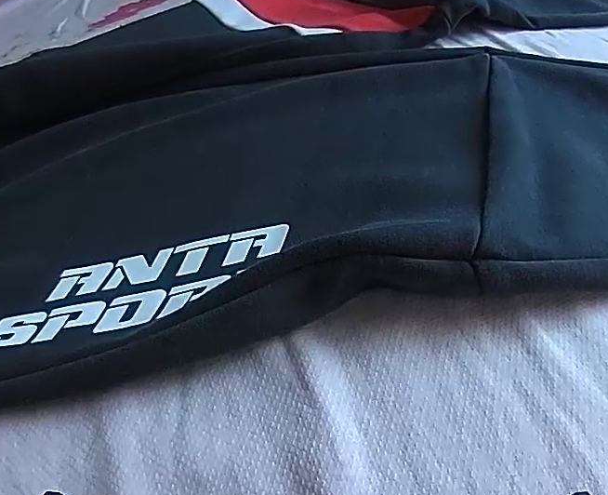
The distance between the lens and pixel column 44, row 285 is 222 mm.
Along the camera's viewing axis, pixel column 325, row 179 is 251 mm out.
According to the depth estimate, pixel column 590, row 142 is 246 mm from the camera.
